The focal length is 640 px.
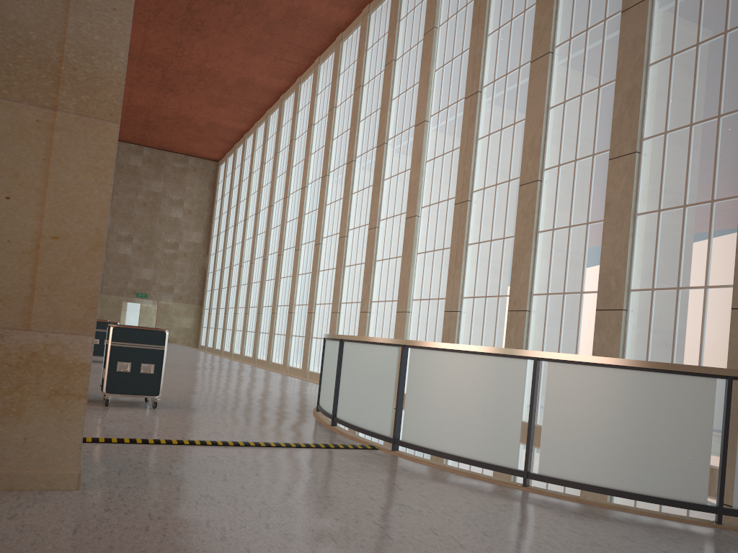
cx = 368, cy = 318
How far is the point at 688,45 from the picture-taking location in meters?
13.3

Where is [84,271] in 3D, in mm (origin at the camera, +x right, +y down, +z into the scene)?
(-2695, -448, 6044)

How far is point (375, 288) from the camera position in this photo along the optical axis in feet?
84.7

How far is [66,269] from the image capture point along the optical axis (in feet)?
19.6

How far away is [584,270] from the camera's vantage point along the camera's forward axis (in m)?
15.3

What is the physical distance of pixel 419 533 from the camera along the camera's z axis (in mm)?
5714

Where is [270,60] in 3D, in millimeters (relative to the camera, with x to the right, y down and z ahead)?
(-5663, -14833, 36714)

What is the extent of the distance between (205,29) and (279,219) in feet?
37.1

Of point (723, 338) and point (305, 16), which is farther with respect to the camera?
point (305, 16)

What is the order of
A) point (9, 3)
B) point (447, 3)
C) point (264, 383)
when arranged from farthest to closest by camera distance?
1. point (447, 3)
2. point (264, 383)
3. point (9, 3)

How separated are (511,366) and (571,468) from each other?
148 centimetres

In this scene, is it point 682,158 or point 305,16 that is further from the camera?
point 305,16

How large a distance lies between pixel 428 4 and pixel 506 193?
10000 mm

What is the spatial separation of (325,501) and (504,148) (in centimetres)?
1476

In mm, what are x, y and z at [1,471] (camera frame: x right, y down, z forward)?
(-3318, 1384, 5763)

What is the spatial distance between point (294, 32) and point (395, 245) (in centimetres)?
1540

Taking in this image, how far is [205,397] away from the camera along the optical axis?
1523cm

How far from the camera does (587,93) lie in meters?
15.8

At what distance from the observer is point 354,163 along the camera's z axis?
29.2m

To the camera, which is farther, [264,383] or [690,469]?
[264,383]

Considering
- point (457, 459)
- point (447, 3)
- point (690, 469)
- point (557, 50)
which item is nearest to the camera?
point (690, 469)

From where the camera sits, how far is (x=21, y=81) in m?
5.84

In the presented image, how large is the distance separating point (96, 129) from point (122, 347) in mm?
6625
